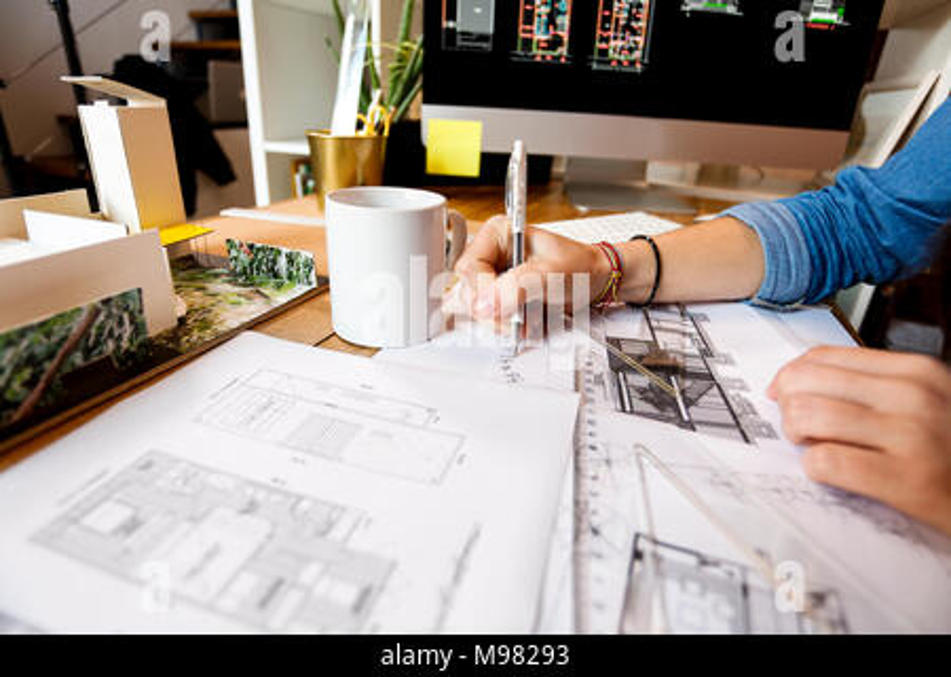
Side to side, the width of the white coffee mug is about 7.3 centimeters.
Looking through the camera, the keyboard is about 63.0 centimeters away.
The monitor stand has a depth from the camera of 86.8 centimeters.
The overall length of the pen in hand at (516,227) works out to 14.2 centimeters.
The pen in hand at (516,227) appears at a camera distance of 42.3 centimeters.
